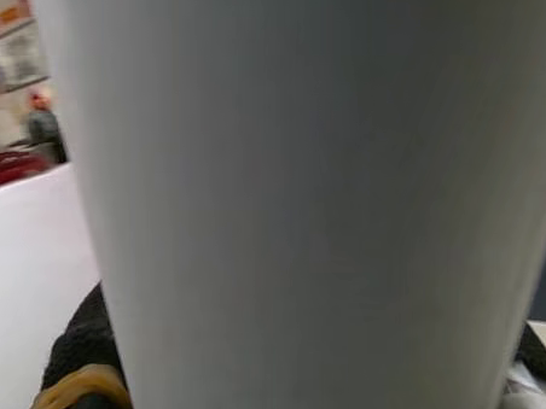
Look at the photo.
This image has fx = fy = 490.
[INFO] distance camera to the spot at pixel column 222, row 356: 53 mm
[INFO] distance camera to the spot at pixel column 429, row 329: 52 mm
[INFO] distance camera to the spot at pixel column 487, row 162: 44 mm
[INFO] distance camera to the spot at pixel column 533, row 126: 44 mm
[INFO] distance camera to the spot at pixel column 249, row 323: 51 mm
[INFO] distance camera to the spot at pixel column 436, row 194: 45 mm
